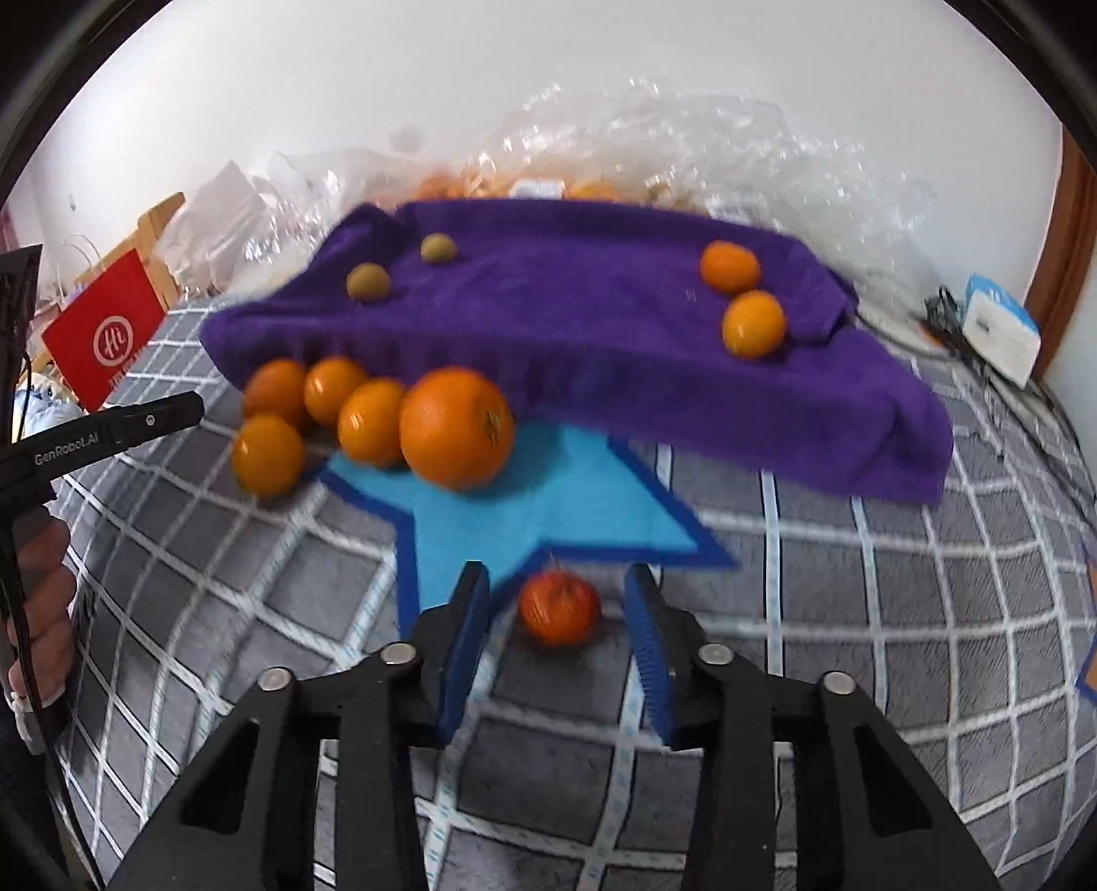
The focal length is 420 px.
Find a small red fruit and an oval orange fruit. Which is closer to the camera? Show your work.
Small red fruit: pixel (557, 604), depth: about 10.7 cm
Oval orange fruit: pixel (454, 416), depth: about 13.0 cm
Comparison: 10.7 < 13.0
Answer: small red fruit
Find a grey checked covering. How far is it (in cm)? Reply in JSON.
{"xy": [581, 756], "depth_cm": 9.2}
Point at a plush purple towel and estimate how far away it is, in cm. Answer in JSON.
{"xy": [584, 308], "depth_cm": 22.4}
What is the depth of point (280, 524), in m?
0.140
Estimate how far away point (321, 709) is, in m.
0.060
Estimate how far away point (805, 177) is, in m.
0.261
